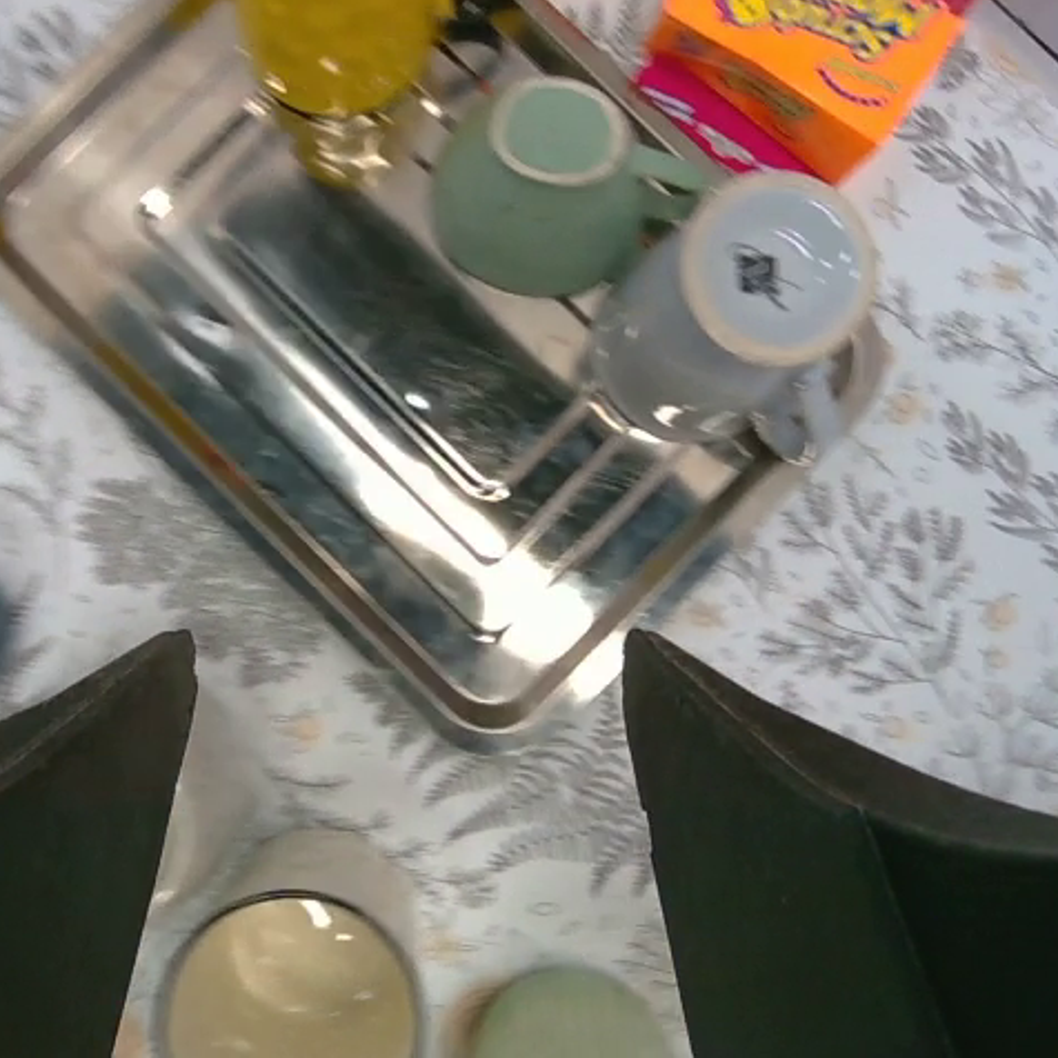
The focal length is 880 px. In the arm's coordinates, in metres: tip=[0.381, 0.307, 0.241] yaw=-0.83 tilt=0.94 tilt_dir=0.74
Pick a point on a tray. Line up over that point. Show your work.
Tray: at (405, 423)
Going straight down, the gripper lands at: (411, 613)
Gap right in the picture ≈ -0.003 m
Gap up in the picture ≈ 0.083 m
Picture right, in the arm's axes = (cos(yaw), sin(yaw)) = (cos(-0.83), sin(-0.83)) = (0.675, -0.738)
Picture up, in the arm's axes = (-sin(yaw), cos(yaw)) = (0.738, 0.675)
Move = gap right * picture right + gap up * picture up = -0.003 * (0.675, -0.738) + 0.083 * (0.738, 0.675) = (0.059, 0.058) m
New position = tip + move = (0.381, 0.307) + (0.059, 0.058) = (0.440, 0.365) m
Distance to move = sqrt(0.059^2 + 0.058^2) = 0.083 m
Lined up already (within 0.02 m)? 0.083 >= 0.02, so no
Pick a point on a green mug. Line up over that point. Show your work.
Green mug: at (550, 192)
Going straight down, the gripper lands at: (411, 613)
Gap right in the picture ≈ 0.052 m
Gap up in the picture ≈ 0.159 m
Picture right, in the arm's axes = (cos(yaw), sin(yaw)) = (cos(-0.83), sin(-0.83)) = (0.675, -0.738)
Picture up, in the arm's axes = (-sin(yaw), cos(yaw)) = (0.738, 0.675)
Move = gap right * picture right + gap up * picture up = 0.052 * (0.675, -0.738) + 0.159 * (0.738, 0.675) = (0.152, 0.069) m
New position = tip + move = (0.381, 0.307) + (0.152, 0.069) = (0.533, 0.376) m
Distance to move = sqrt(0.152^2 + 0.069^2) = 0.167 m
Lined up already (within 0.02 m)? 0.167 >= 0.02, so no
